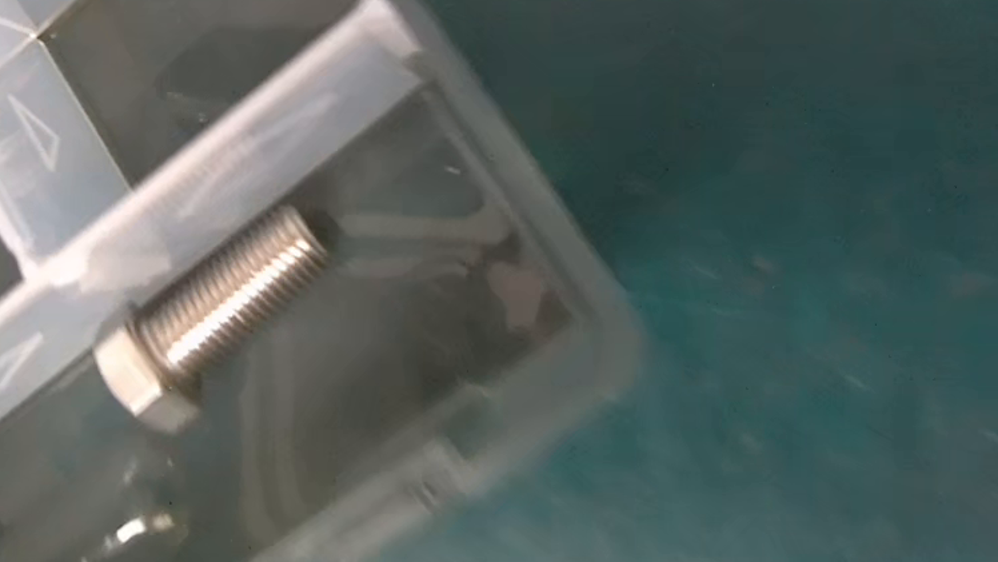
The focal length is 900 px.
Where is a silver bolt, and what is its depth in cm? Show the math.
Location: (155, 355)
Edge pixels: (119, 402), (323, 243)
Size in pixels = sqrt((323 - 119)**2 + (402 - 243)**2) = 259 px
Actual size ~ 5.2 cm
Distance from the camera = focal length * actual size / size in pixels = 900 * 5.2 / 259 = 18.1 cm
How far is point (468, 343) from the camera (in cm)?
19.3
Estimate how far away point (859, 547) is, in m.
0.177
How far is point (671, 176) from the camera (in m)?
0.187
